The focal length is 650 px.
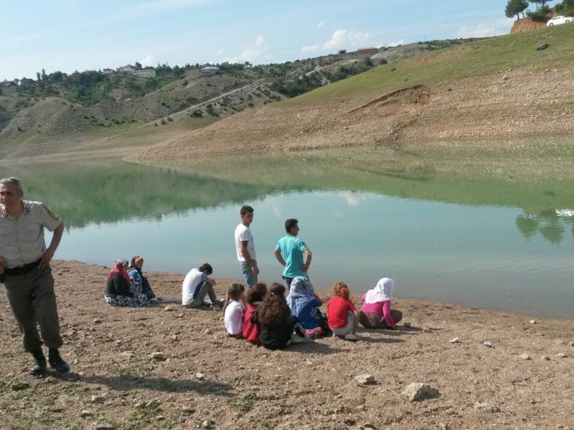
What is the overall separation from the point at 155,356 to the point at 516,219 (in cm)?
1355

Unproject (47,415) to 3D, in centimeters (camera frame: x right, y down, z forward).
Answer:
(-202, 170, 544)

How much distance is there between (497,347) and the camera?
8072 mm

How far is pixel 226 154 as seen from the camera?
63587 mm

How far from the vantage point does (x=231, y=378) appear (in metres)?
6.57

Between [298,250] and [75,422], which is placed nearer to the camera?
[75,422]

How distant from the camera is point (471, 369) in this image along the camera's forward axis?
6.97m

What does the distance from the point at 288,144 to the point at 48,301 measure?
54898 millimetres

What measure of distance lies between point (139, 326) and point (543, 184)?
19.6 metres

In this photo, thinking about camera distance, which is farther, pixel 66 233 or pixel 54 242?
pixel 66 233

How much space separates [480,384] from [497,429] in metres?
1.07

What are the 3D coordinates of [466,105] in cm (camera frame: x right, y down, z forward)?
(1417, -863, 5137)

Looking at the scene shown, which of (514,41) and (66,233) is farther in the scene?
(514,41)

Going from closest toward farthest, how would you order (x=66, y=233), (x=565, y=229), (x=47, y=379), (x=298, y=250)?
(x=47, y=379) → (x=298, y=250) → (x=565, y=229) → (x=66, y=233)

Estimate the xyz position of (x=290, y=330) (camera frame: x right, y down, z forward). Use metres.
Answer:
(0.04, 1.41, 7.93)

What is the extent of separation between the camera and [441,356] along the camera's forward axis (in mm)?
7539

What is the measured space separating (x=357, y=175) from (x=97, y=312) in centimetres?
2569

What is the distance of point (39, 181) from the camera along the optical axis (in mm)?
56235

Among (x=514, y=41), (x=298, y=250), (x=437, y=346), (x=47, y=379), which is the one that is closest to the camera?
(x=47, y=379)

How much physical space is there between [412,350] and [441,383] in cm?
141

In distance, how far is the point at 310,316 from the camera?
8.86 m

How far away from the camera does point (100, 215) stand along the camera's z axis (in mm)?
30315

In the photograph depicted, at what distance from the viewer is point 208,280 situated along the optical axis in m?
11.2
